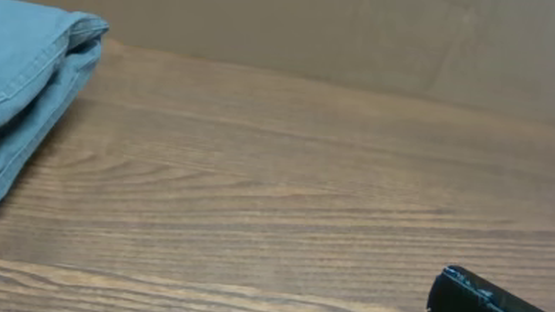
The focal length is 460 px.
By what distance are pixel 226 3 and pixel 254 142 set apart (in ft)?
0.68

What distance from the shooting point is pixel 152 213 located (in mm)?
338

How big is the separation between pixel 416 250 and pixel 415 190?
0.09 meters

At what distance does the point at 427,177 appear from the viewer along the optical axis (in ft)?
1.66

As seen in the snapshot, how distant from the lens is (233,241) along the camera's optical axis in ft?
1.12

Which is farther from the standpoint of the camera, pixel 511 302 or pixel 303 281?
pixel 303 281

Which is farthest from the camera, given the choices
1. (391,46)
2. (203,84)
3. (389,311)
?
(391,46)

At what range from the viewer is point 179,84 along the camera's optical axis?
1.702 ft

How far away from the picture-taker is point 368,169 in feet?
1.59

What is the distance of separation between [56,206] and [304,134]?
27.4 cm

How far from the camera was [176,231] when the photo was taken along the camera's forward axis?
331 mm

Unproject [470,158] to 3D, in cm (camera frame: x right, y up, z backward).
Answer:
(22.3, -0.1, -57.3)

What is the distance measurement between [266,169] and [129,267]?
171mm

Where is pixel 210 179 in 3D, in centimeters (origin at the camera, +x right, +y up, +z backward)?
(-5.8, -2.0, -39.3)

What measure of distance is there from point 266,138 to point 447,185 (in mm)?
194

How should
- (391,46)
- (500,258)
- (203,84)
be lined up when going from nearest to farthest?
(500,258), (203,84), (391,46)

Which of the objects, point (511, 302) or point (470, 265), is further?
point (470, 265)

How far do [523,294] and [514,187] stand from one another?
0.17 meters

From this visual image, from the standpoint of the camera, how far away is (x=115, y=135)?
403 mm

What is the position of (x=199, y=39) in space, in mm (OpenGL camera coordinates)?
(-103, 153, -587)

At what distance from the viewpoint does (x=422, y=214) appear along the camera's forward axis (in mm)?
445

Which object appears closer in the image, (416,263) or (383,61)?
(416,263)

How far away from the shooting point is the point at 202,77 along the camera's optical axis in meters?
0.55
